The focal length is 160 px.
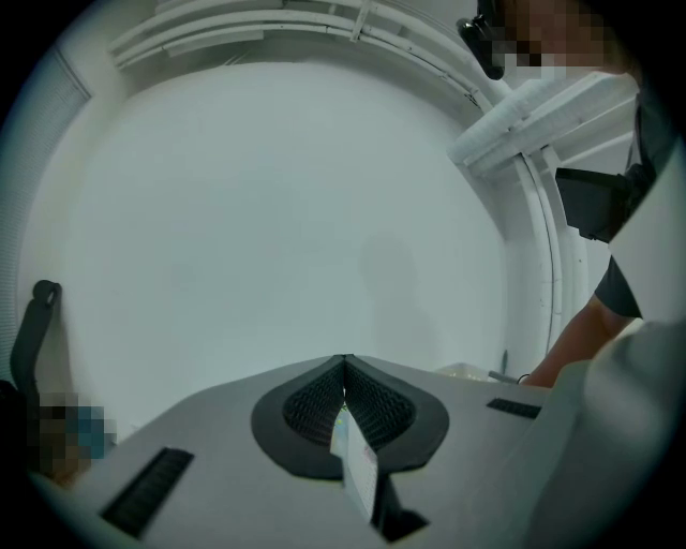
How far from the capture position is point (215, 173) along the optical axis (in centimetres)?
39.9

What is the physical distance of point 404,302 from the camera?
0.522 meters

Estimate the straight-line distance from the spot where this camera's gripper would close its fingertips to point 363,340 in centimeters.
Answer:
39.2

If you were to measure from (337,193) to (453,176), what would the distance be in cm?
70.1

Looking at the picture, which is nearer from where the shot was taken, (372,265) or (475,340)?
(372,265)

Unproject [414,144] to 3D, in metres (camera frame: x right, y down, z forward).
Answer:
(0.352, -0.652, 0.635)

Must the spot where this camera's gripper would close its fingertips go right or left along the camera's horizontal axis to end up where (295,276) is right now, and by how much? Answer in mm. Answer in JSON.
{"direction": "left", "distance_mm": 141}

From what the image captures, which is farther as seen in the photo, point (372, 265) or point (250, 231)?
point (372, 265)

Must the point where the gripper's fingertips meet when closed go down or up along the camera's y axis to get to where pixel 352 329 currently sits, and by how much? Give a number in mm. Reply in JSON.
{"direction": "down", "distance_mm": 107}

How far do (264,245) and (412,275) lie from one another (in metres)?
0.484

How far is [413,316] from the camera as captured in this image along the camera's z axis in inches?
20.69

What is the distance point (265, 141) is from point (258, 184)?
201 millimetres

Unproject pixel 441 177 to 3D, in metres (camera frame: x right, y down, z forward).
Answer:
(0.482, -0.484, 0.655)

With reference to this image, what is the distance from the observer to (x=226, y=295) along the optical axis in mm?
386

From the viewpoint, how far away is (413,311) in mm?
528

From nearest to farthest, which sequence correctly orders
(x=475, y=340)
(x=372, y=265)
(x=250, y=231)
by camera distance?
(x=250, y=231)
(x=372, y=265)
(x=475, y=340)

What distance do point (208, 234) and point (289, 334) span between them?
1.231ft

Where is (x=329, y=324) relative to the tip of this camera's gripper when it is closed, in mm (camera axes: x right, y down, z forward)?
(-47, 86, 338)

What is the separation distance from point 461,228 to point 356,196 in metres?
0.536

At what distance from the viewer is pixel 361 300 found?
48.0 centimetres

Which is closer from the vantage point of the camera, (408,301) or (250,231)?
(250,231)

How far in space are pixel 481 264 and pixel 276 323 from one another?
94.7 centimetres

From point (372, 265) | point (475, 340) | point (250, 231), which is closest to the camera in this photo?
point (250, 231)

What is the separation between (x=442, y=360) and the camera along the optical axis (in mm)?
545

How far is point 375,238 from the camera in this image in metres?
0.514

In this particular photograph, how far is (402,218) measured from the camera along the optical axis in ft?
1.818

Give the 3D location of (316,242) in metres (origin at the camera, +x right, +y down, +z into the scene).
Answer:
(-0.077, -0.095, 0.461)
